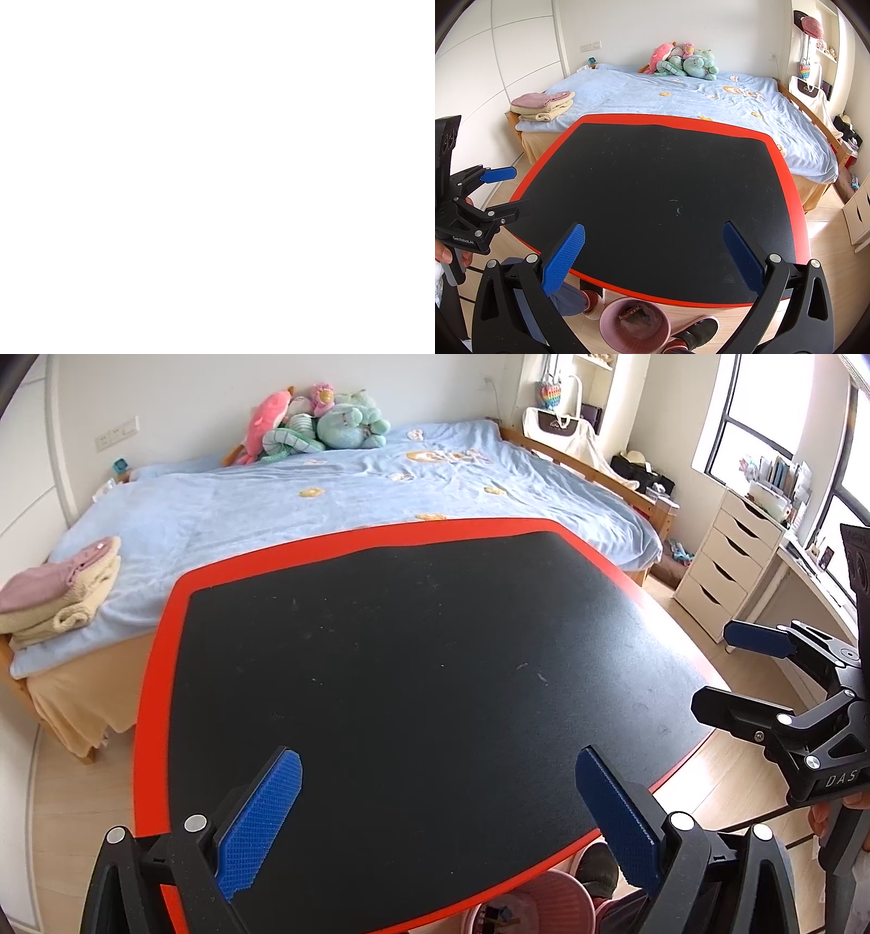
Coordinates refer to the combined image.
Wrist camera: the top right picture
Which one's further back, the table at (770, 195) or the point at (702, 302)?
The table at (770, 195).

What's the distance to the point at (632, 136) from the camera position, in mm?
About 475 millimetres.

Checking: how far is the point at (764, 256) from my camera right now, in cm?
About 6.6 centimetres.

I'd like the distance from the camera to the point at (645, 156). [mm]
About 412 millimetres.

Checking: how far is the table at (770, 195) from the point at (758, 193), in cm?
About 3.5 centimetres.

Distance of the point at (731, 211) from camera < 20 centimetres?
No.

